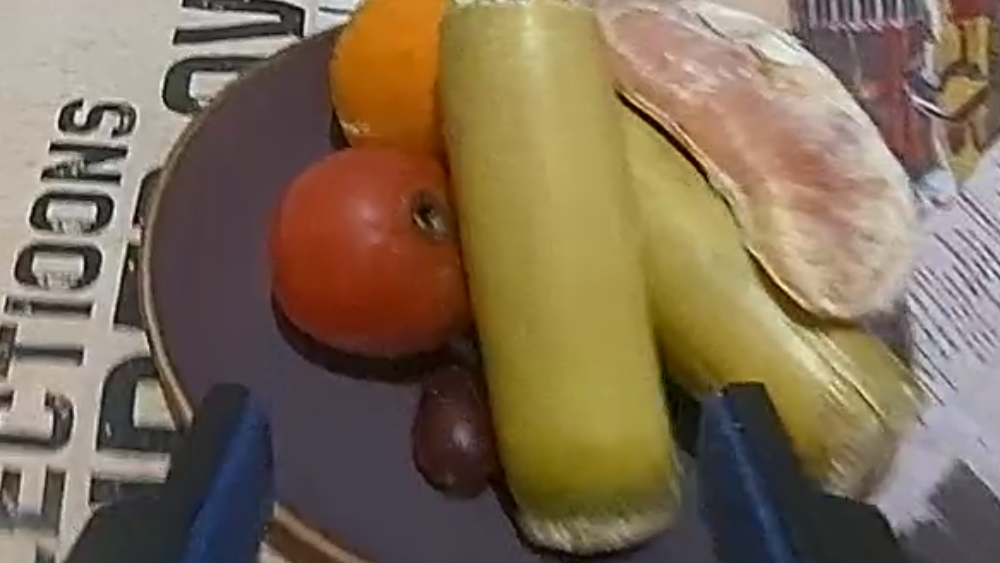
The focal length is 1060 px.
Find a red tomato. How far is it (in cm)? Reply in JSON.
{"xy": [371, 248], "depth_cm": 22.0}
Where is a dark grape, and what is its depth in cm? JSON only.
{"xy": [457, 426], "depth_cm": 21.8}
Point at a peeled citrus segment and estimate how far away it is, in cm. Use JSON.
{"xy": [762, 150], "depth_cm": 23.4}
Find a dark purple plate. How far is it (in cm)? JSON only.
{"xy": [215, 237], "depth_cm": 24.9}
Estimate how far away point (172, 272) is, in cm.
23.5
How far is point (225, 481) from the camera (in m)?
0.101
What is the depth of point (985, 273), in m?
0.295
